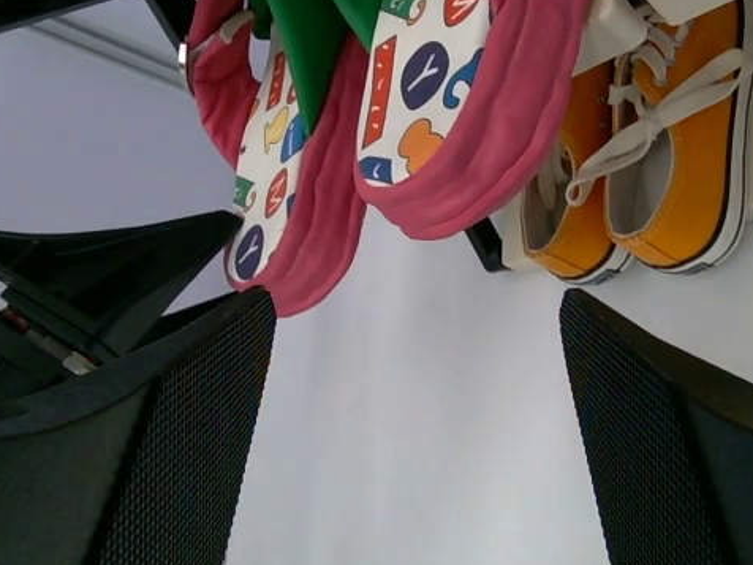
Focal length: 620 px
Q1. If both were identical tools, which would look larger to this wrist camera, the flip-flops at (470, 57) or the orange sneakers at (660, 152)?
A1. the flip-flops

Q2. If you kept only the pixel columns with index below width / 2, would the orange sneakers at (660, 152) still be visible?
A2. no

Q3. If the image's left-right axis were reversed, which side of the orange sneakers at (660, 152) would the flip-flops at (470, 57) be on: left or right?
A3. right

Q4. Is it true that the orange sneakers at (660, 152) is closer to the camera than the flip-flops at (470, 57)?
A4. no

